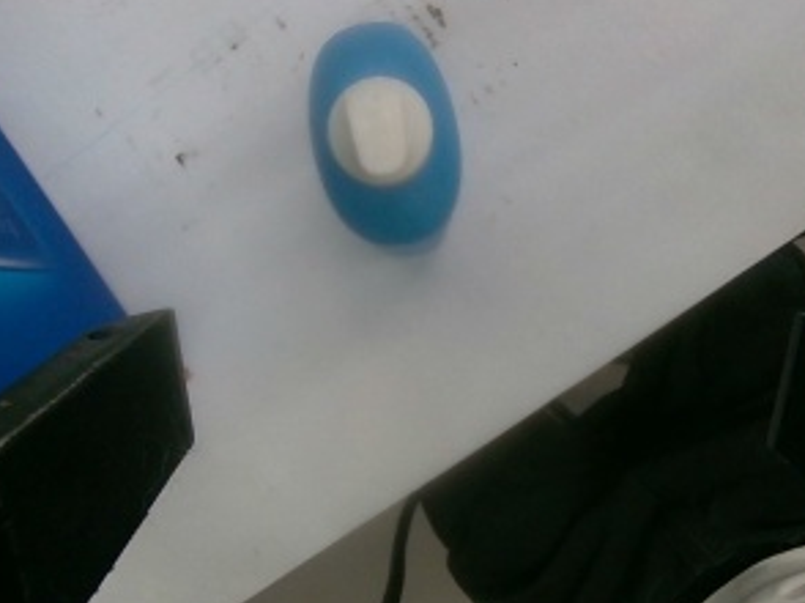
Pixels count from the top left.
Question: Does a 7.1 centimeters opening suffice to grasp the white cap across its width? Write 1 for yes and 0 for no.
Answer: 1

Question: Let me know the depth of the white cap. [centimeters] Reply in plain English.
Answer: Approximately 17.9 centimeters.

